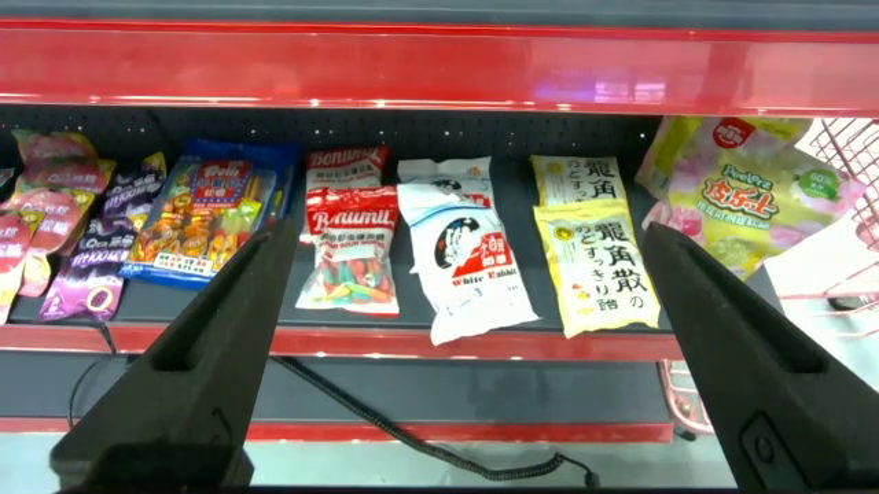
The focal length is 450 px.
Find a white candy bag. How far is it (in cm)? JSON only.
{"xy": [464, 261], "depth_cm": 55.7}
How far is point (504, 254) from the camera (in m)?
0.559
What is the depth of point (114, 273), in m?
0.583
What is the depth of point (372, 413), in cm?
86.4
